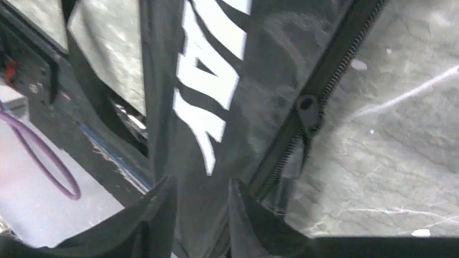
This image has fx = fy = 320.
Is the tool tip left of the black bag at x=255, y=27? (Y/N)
Y
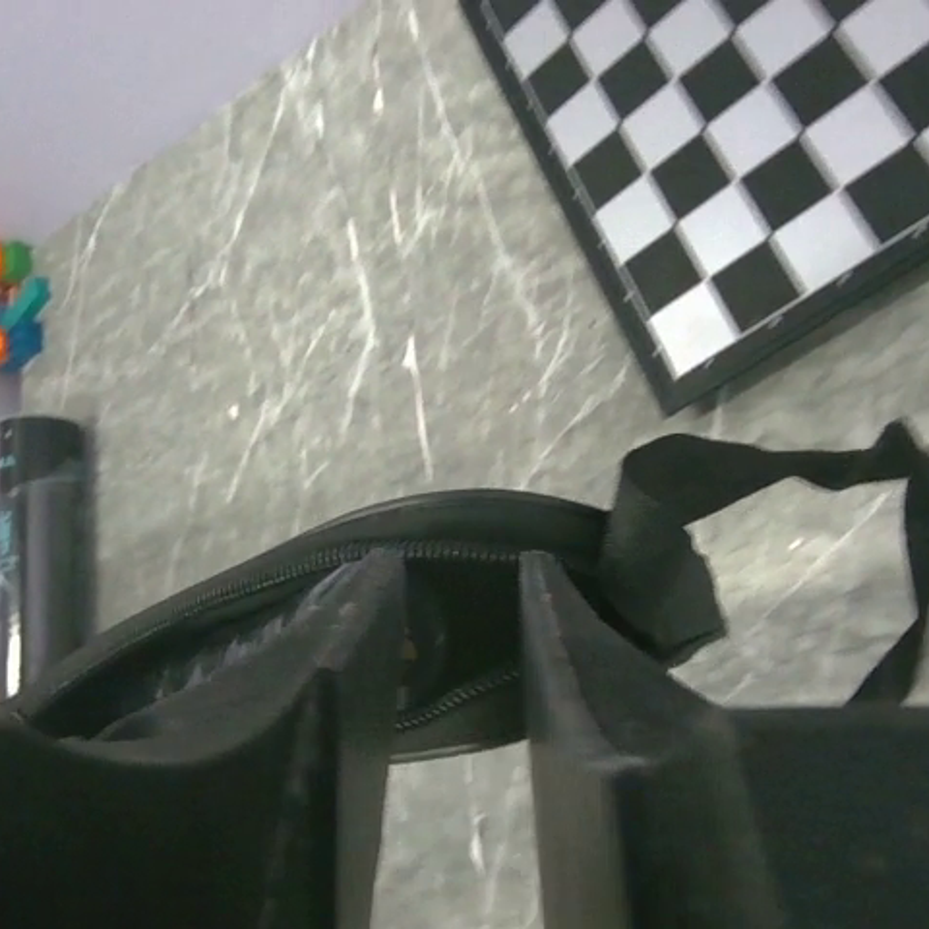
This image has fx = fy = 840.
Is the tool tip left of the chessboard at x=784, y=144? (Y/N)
Y
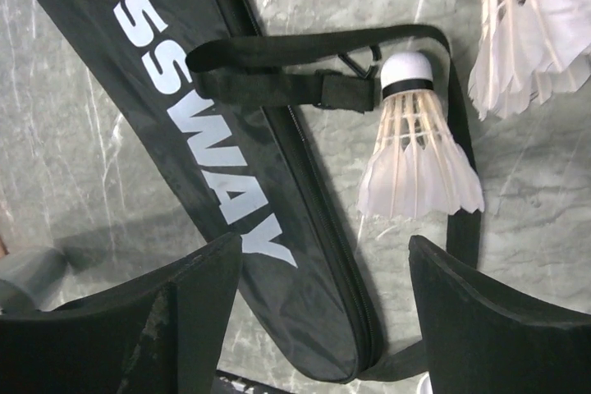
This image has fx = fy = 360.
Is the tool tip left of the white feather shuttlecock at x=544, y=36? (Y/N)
Y
